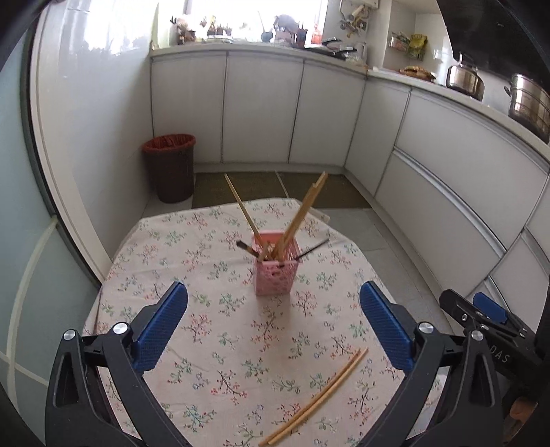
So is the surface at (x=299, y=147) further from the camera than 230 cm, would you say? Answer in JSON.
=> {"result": false}
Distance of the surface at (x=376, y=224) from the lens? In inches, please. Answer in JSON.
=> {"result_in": 42.1}
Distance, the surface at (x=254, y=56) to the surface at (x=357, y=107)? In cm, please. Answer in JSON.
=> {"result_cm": 68.4}
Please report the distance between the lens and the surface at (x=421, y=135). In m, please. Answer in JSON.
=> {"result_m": 0.703}
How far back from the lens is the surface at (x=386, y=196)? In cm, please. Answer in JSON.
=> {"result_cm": 100.2}
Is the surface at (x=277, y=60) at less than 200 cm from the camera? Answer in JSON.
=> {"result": true}
